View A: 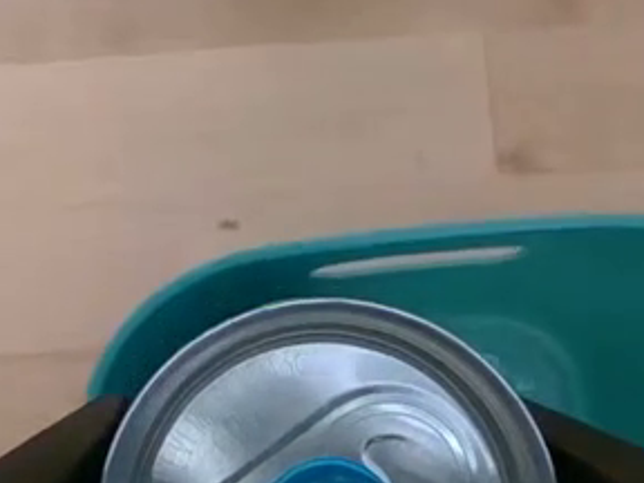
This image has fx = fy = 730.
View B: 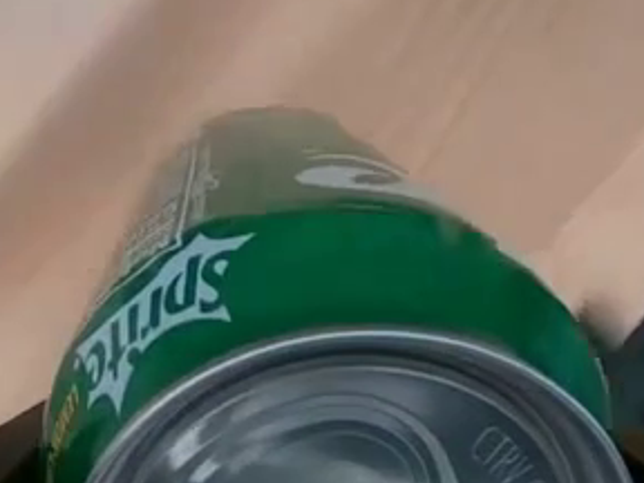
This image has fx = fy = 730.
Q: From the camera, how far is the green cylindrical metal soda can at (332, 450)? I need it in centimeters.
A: About 6.7 cm.
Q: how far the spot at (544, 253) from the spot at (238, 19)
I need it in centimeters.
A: About 12.0 cm.
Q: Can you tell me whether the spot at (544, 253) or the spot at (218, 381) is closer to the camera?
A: The spot at (218, 381).
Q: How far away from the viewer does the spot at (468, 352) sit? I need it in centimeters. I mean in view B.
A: About 6.7 cm.
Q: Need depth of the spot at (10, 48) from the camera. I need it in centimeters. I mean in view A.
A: About 22.7 cm.
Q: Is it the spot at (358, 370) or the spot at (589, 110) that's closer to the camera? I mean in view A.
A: The spot at (358, 370).
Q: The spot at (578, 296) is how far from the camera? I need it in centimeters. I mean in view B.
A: About 24.5 cm.
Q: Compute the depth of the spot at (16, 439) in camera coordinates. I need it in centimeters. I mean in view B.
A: About 8.2 cm.
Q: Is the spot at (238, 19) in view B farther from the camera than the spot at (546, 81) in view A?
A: No.
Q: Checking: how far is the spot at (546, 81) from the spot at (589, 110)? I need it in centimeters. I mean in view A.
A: About 1.6 cm.
